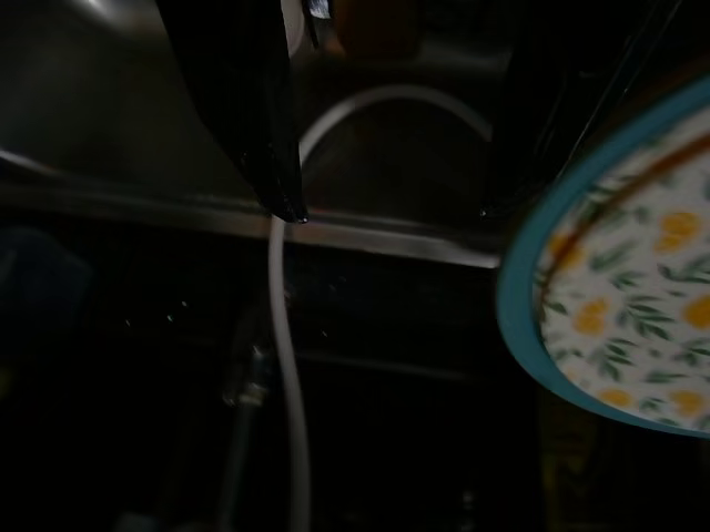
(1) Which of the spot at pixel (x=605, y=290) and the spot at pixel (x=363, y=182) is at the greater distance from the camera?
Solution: the spot at pixel (x=363, y=182)
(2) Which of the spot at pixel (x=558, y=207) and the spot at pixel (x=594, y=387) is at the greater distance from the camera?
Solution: the spot at pixel (x=594, y=387)
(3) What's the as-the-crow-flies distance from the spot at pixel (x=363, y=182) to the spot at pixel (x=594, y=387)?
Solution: 24.1 centimeters
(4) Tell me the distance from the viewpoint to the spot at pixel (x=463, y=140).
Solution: 37.7 centimeters
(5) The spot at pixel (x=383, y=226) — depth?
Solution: 37.3 centimeters
